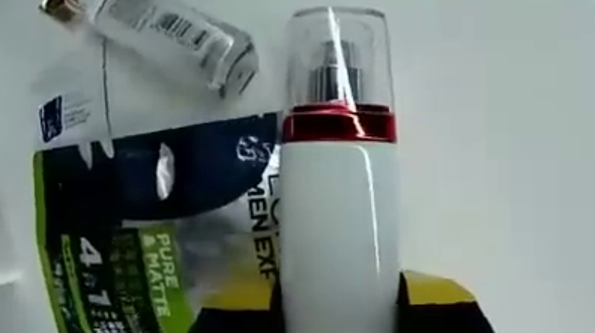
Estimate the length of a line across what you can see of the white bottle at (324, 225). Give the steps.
Real size ≈ 3.7 cm
Opposite edges: (280, 225), (395, 225)
Size in the image = 395 - 280 = 115 px
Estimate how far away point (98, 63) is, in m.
0.131
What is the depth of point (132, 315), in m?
0.107
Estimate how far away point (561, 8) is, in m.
0.157
